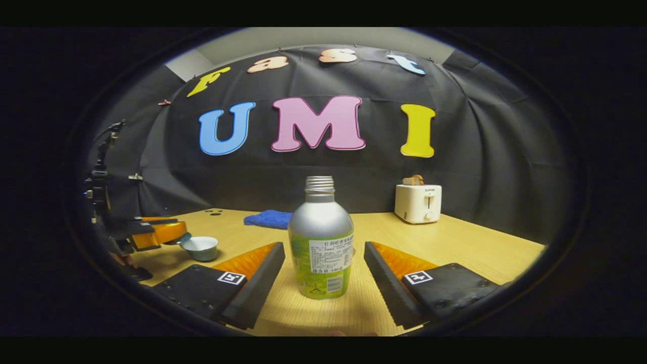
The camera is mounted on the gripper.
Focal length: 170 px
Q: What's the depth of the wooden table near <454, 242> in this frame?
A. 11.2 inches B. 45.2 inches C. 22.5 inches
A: A.
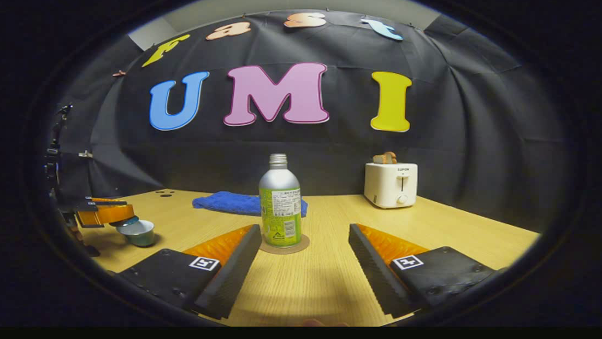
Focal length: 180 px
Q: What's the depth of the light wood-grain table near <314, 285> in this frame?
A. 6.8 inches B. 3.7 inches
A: A.
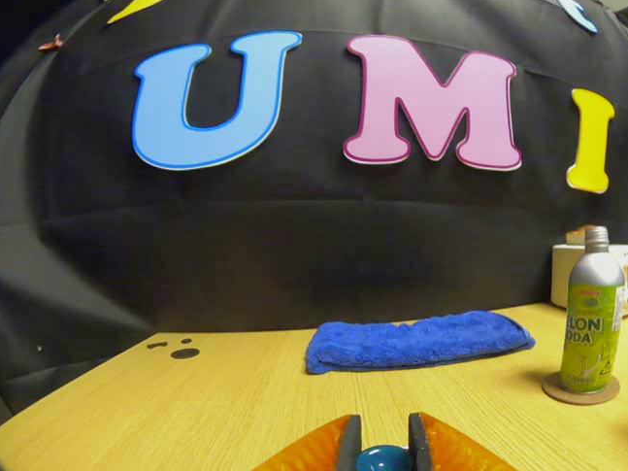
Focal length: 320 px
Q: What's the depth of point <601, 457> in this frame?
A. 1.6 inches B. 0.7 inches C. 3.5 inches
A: C.
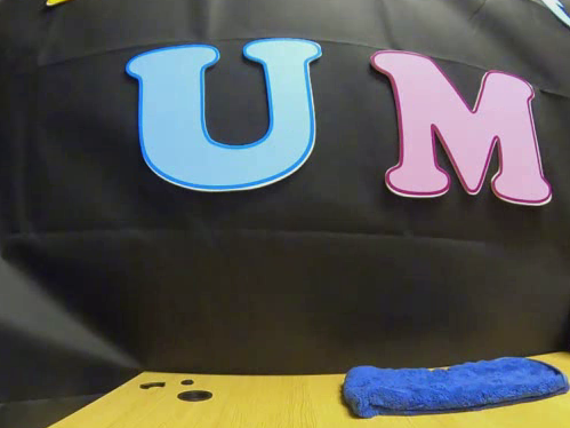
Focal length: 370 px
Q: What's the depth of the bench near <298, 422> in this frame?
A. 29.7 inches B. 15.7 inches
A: B.
